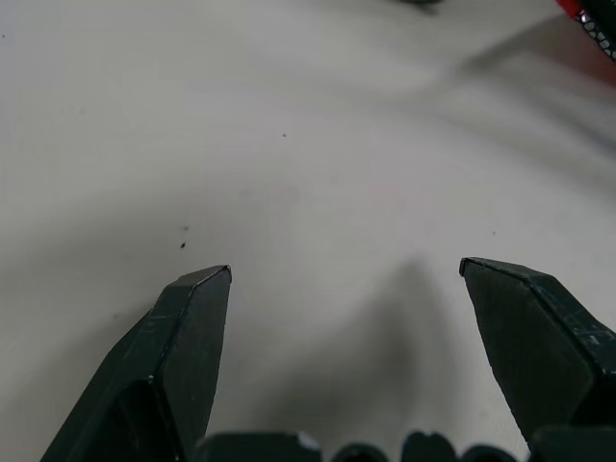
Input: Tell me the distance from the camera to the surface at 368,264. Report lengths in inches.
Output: approximately 4.9 inches
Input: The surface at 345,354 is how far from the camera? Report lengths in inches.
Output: approximately 4.3 inches
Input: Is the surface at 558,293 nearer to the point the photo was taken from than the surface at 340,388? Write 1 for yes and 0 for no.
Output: 1
